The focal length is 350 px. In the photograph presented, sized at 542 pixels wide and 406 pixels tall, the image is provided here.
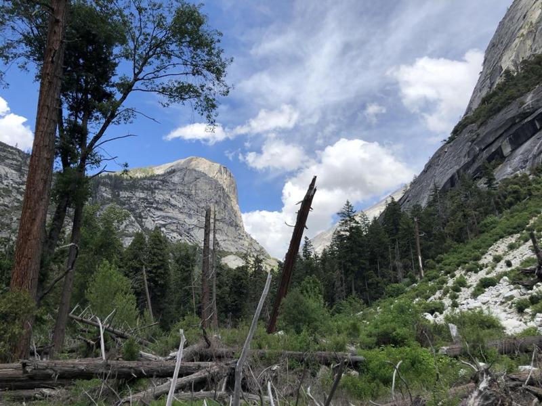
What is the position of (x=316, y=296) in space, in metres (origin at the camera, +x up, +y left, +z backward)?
(-3.36, -1.61, -12.51)

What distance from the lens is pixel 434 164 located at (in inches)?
2554

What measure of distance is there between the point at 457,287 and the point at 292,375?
622 inches

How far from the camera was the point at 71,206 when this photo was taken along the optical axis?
9539 mm

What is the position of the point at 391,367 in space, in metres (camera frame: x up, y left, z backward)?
(-3.28, -2.39, -6.96)

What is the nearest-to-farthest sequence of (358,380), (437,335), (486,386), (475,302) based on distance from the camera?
(486,386)
(358,380)
(437,335)
(475,302)

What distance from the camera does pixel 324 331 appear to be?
1041 cm

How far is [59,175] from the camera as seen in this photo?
29.6ft

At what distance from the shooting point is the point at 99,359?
5.53m

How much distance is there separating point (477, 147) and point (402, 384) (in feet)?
172

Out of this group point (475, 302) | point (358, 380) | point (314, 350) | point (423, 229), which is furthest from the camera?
point (423, 229)

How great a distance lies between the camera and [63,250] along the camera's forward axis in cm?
1227

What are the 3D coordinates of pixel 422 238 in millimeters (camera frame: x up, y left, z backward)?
(-4072, -17334, -40031)

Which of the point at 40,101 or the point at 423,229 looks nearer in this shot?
the point at 40,101

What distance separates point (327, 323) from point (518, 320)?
593cm

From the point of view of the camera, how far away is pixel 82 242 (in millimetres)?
15906

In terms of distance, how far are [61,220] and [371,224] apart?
46375 mm

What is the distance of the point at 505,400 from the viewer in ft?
6.31

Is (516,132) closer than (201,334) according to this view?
No

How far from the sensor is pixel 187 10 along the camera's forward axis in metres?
10.1

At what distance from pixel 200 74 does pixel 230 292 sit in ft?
120

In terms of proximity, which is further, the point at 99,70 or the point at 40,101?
the point at 99,70

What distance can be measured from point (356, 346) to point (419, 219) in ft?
113
